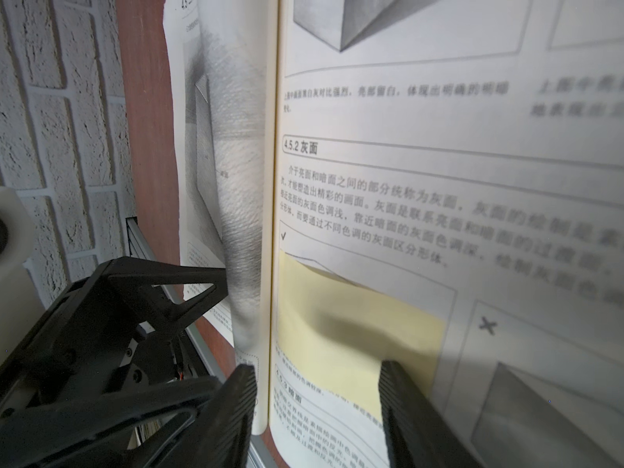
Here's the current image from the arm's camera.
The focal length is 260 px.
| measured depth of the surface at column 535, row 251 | 6.2 cm |
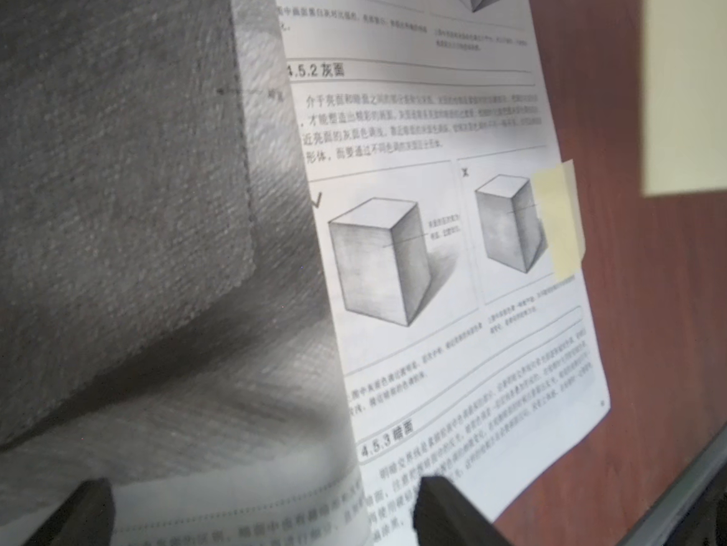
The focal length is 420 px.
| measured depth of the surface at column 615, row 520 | 30.1 cm |
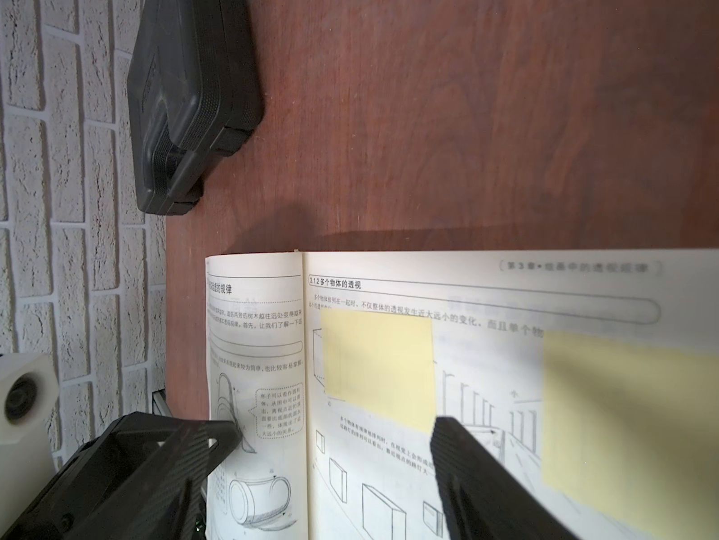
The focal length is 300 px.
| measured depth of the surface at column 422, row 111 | 16.2 cm |
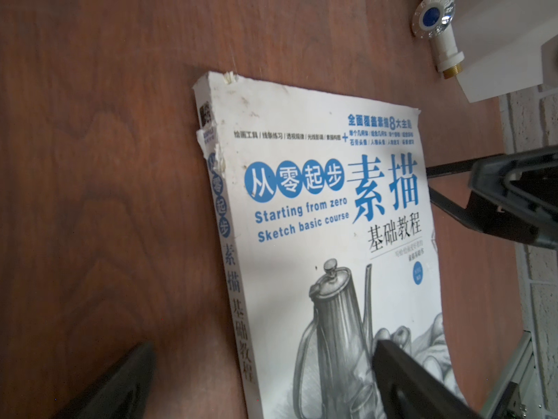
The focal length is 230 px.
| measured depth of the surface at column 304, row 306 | 12.9 cm |
